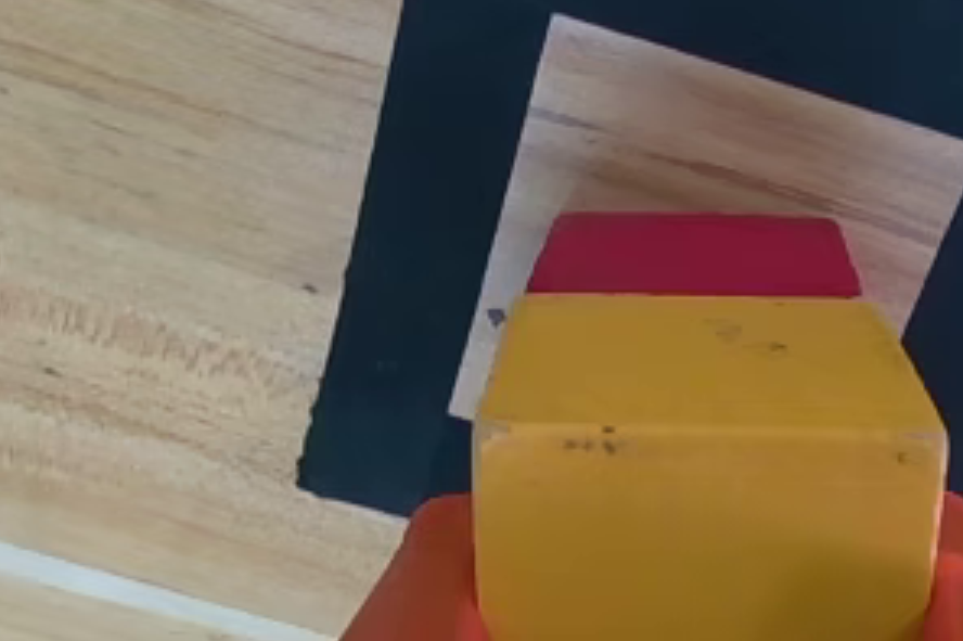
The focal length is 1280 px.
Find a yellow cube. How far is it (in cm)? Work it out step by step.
Pixel: (707, 479)
Edge pixels: (476, 548), (932, 548)
Span in the image = 932 - 476 = 456 px
Real span ≈ 4.0 cm
Depth = focal length · real span / span in the image = 1280 · 4.0 / 456 = 11.2 cm
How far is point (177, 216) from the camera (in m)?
0.188
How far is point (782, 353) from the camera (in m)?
0.126
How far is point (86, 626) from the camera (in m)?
0.221
